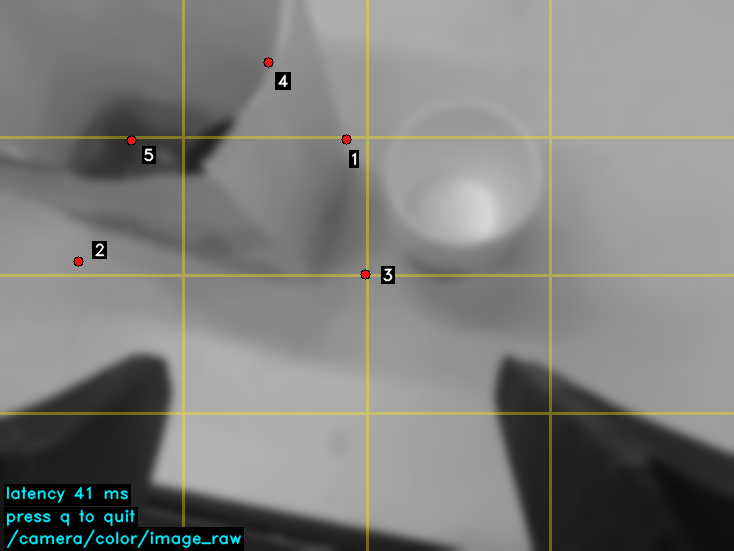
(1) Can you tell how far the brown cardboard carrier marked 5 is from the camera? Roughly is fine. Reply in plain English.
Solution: Approximately 52 centimeters.
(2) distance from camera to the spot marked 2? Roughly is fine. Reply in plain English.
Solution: Looks like 52 centimeters.
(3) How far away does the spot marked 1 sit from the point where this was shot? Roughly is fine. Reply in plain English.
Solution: 53 centimeters, roughly.
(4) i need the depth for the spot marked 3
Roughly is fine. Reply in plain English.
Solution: I'd estimate 50 centimeters.
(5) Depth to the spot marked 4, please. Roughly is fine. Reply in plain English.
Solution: Looks like 38 centimeters.
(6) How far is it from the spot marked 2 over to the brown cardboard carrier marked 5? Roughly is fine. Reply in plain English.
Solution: roughly 11 centimeters
